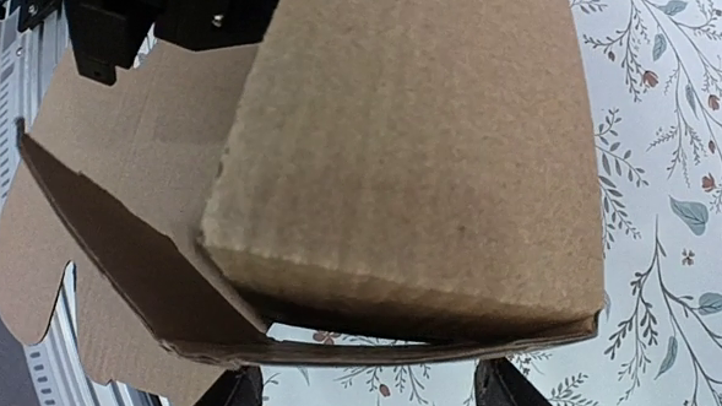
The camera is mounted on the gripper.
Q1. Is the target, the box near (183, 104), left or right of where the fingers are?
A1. left

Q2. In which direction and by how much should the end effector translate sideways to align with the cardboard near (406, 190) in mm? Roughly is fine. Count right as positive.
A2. +4

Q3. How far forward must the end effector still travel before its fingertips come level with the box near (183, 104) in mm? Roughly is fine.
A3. 112

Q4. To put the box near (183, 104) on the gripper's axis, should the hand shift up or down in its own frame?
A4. up

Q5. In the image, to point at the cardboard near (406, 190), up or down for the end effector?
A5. up

